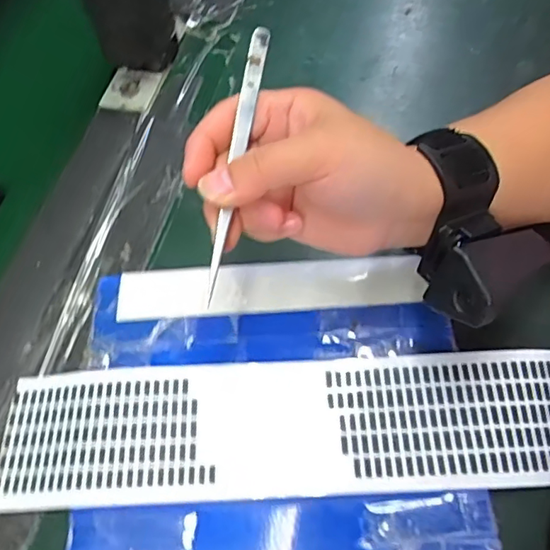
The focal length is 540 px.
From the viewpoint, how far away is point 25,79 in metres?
1.583

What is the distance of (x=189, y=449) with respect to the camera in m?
0.288

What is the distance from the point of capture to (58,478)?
28.7 cm

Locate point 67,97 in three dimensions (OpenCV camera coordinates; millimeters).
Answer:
(-644, -551, 1627)

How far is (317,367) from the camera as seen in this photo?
0.302m

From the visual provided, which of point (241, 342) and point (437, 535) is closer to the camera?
point (437, 535)

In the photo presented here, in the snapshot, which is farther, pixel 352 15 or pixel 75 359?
pixel 352 15

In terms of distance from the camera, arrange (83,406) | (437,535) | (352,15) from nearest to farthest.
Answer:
(437,535) → (83,406) → (352,15)

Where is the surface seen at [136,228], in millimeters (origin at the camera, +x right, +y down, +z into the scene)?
(-94, -32, 362)

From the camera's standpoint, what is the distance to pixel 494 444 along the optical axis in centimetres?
28.2

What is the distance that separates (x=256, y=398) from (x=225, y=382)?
0.063 feet

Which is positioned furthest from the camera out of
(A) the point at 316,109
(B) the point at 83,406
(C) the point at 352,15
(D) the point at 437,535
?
(C) the point at 352,15

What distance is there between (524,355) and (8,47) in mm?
1672

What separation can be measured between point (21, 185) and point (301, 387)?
67.26 inches

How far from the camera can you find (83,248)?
1.176ft

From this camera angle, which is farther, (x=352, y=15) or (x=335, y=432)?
(x=352, y=15)

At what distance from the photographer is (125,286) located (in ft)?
1.100

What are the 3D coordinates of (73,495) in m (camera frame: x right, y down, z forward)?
(-0.100, 0.109, 0.281)

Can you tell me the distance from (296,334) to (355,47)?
26.7cm

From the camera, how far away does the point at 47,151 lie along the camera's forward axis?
5.606 ft

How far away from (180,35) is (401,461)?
0.369 metres

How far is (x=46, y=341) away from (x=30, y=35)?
1514 mm

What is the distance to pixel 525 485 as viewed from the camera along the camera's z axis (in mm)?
277
